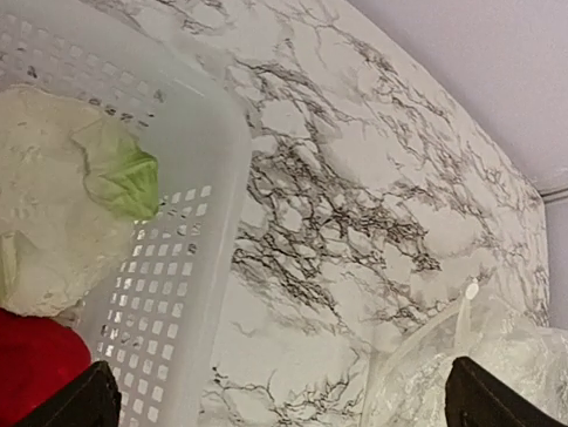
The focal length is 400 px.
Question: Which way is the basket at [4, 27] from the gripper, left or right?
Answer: left

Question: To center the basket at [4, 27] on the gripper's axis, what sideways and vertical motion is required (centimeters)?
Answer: 14.5 centimeters left, then 9.3 centimeters up.

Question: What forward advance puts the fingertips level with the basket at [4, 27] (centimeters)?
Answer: 11.9 centimeters forward.

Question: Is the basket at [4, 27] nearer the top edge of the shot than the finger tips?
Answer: Yes.

